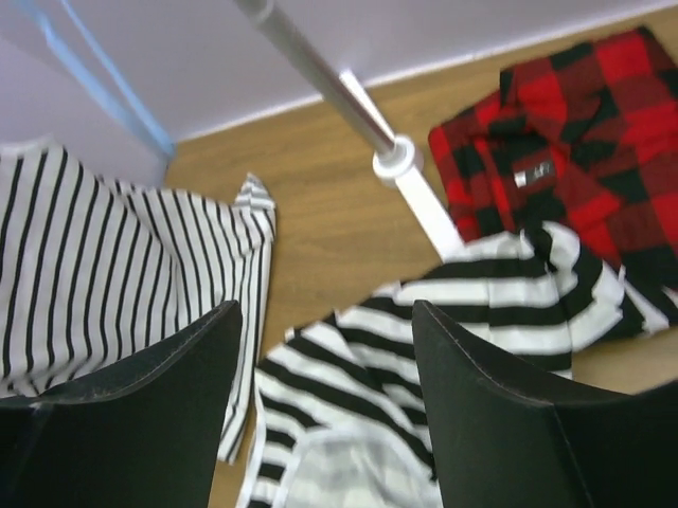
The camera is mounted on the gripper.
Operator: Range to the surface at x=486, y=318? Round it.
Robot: 0.34 meters
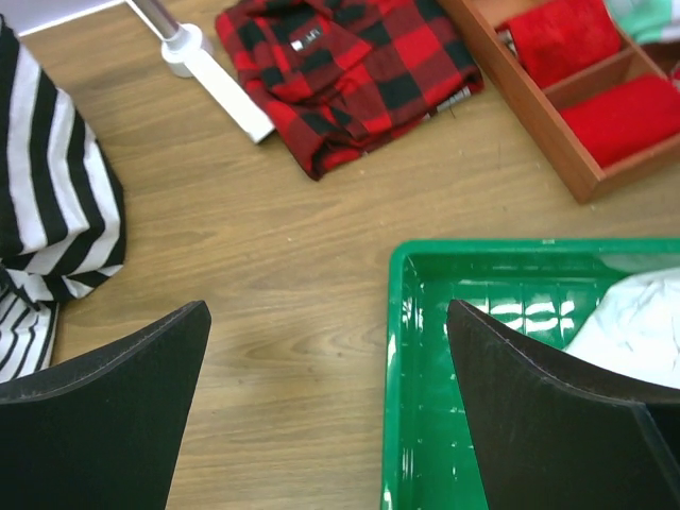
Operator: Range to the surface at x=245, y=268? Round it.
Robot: 0.42 meters
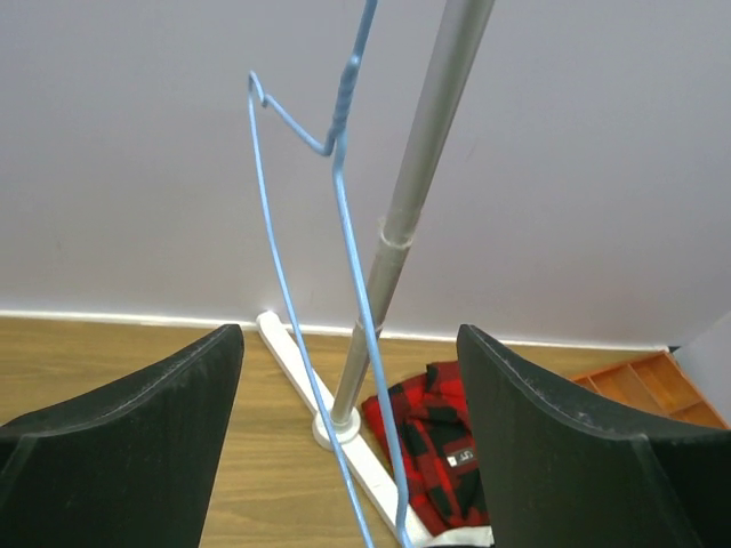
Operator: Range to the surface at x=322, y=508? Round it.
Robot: 0.51 meters
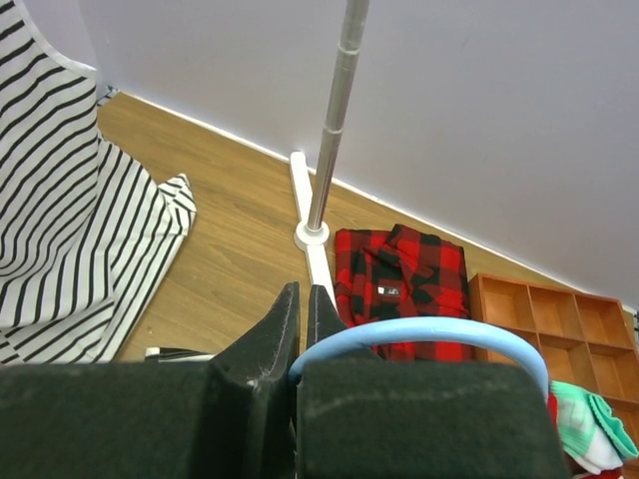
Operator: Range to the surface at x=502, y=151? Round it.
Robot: 0.60 meters
